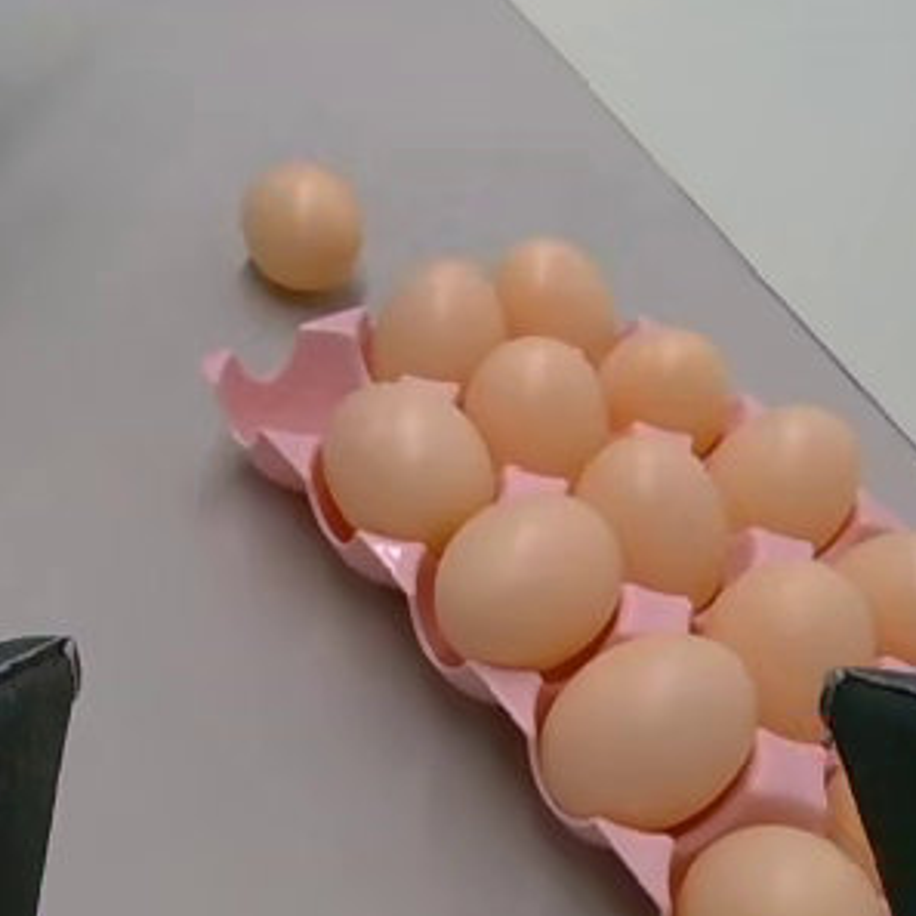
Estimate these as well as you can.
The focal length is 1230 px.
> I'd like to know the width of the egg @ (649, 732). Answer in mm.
It measures about 44 millimeters.
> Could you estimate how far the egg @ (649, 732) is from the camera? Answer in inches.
Looks like 10 inches.
